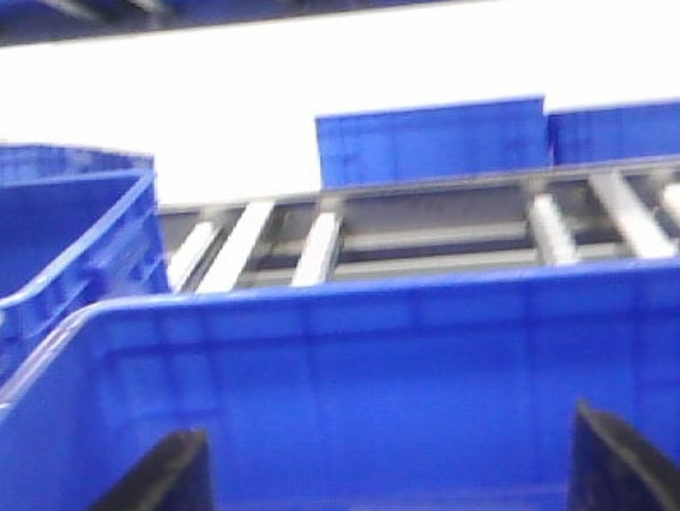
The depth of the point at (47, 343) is 50.2 cm.
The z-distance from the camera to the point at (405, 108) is 153.3 cm.
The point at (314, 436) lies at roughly 55.9 cm from the camera.
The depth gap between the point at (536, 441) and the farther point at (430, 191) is 64.2 cm.
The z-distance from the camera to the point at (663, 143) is 178.3 cm.
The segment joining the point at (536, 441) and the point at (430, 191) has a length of 67.6 cm.
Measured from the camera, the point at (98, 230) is 69.8 cm away.
